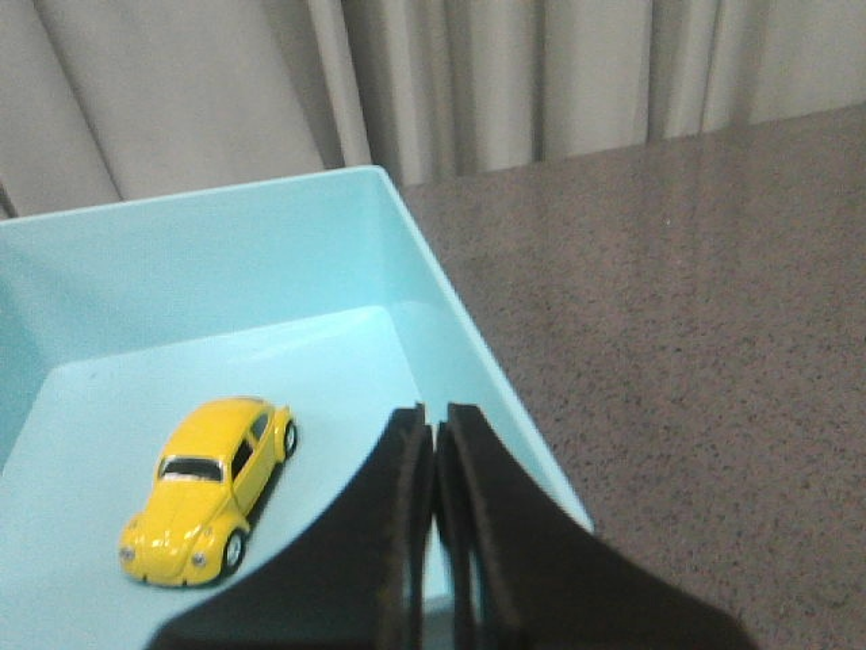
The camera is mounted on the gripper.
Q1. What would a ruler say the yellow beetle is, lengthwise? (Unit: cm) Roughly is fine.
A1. 9 centimetres

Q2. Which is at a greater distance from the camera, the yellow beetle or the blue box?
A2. The blue box

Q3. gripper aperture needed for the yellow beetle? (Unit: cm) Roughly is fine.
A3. 4 centimetres

